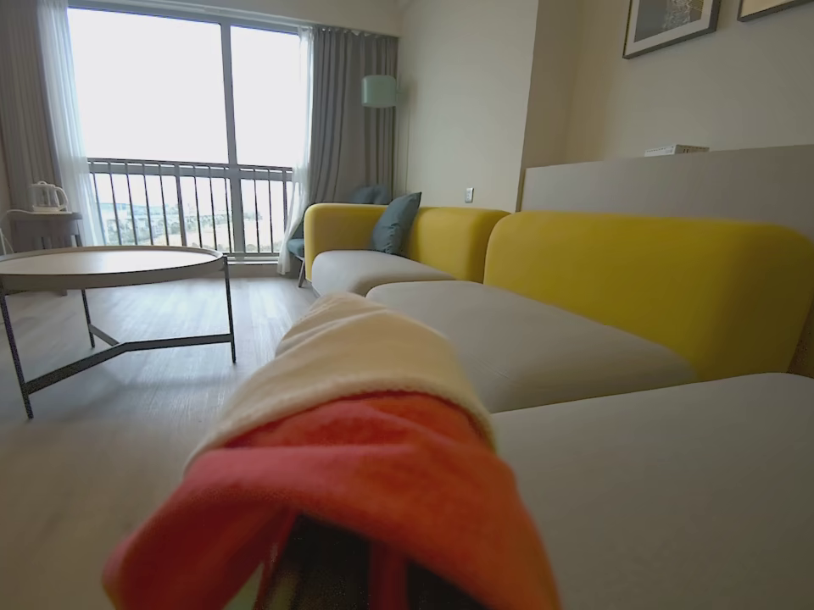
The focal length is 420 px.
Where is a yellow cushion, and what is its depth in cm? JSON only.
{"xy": [701, 285], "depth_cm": 95.2}
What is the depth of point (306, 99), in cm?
328.7
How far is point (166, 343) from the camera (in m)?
1.607
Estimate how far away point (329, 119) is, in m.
3.347
